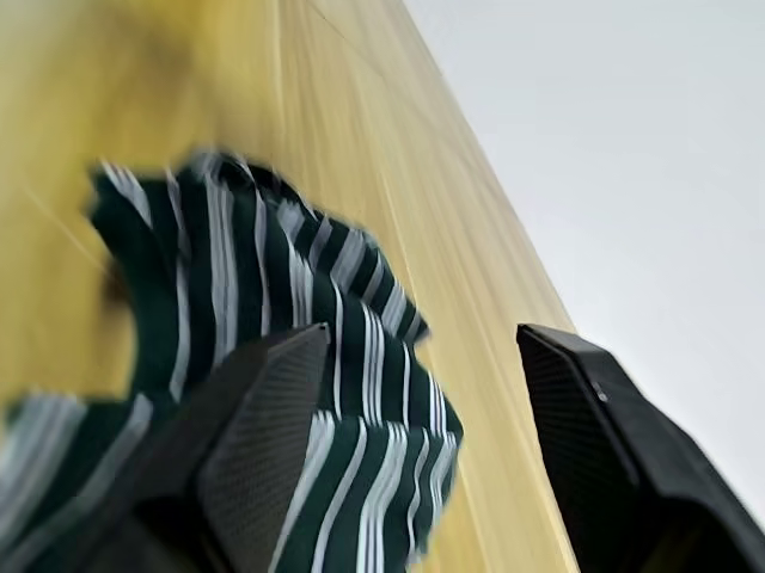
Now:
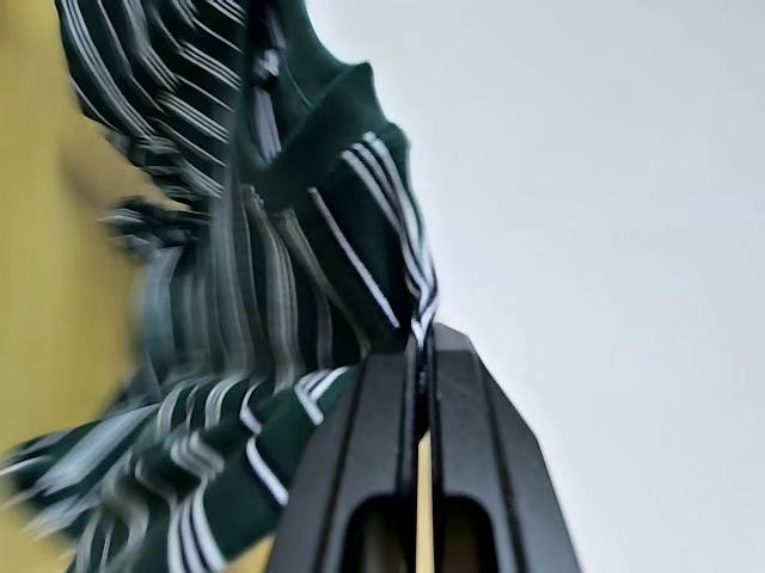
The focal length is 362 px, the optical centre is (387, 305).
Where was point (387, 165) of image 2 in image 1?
moved
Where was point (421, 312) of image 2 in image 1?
moved
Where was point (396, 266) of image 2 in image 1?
moved
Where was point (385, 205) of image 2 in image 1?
moved
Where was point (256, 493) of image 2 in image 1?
on the gripper
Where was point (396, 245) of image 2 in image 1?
moved
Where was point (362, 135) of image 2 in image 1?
moved
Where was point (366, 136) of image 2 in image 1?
moved
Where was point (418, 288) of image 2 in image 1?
moved
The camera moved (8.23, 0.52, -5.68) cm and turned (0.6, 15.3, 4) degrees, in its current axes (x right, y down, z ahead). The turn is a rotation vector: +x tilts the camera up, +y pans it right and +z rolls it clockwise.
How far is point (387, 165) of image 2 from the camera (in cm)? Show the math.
In image 1: it moved, so can't triangulate
Depth ≈ 8.7 cm
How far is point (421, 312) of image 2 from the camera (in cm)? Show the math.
In image 1: it moved, so can't triangulate
Depth ≈ 9.0 cm
